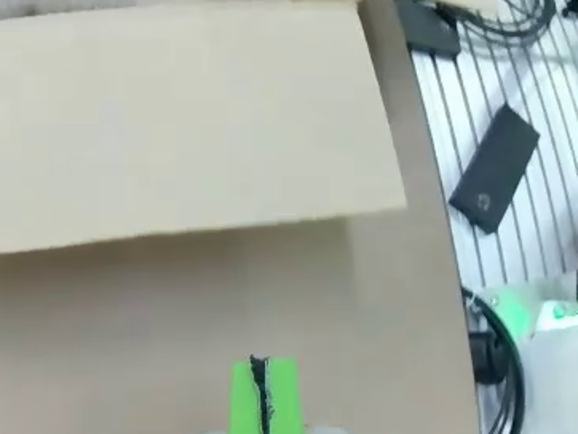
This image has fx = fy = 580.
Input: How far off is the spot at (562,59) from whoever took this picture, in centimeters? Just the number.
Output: 70.9
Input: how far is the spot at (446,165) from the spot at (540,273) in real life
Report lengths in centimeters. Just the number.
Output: 16.2
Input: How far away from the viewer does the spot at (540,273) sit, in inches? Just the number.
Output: 23.8
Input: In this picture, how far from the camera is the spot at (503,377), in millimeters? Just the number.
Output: 522
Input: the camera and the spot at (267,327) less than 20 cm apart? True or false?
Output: false
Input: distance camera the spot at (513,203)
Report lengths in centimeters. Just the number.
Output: 62.0
